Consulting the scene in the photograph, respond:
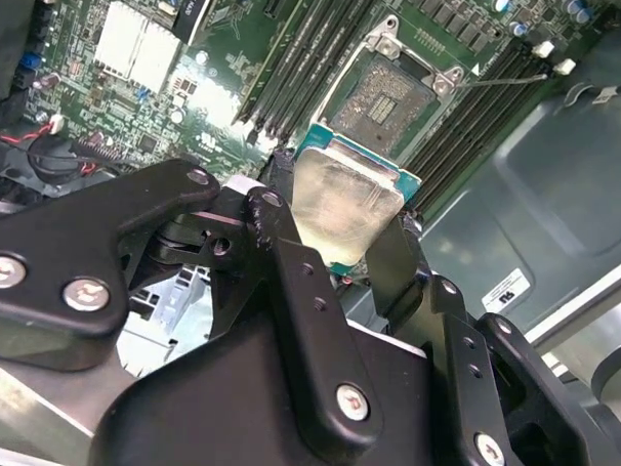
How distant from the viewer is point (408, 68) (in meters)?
0.266

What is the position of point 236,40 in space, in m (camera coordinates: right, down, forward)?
(-0.048, -0.125, 0.260)

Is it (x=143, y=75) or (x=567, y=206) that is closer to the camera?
(x=567, y=206)

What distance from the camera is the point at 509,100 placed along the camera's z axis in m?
0.278

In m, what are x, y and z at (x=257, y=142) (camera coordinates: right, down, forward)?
(-0.039, -0.066, 0.297)

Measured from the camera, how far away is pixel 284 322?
0.243 ft

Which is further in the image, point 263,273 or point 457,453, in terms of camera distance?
point 263,273

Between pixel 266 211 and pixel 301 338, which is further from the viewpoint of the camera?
pixel 266 211

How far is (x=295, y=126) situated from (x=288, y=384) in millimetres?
244

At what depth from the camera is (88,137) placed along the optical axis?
29.9 cm

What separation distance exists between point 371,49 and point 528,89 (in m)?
0.112

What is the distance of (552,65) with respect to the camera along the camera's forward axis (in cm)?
25.4

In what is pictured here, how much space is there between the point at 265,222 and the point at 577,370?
0.390m

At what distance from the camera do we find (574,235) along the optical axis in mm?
214

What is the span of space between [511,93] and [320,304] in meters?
0.263

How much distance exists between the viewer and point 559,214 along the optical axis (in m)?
0.229

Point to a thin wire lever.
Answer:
(502,81)

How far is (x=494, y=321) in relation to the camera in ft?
0.368
